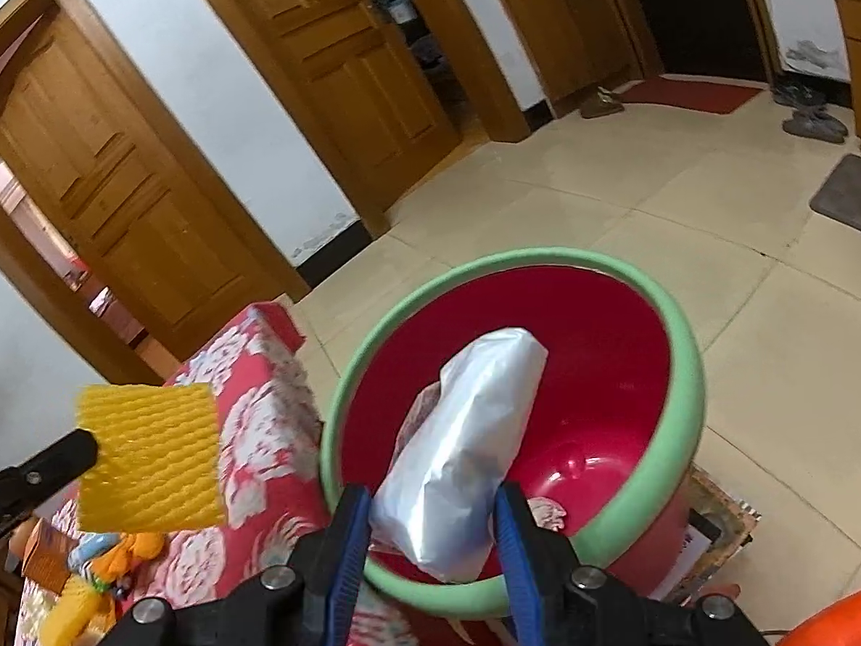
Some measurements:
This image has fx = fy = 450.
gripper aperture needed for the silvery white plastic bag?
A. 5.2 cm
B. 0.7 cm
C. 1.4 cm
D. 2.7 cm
D. 2.7 cm
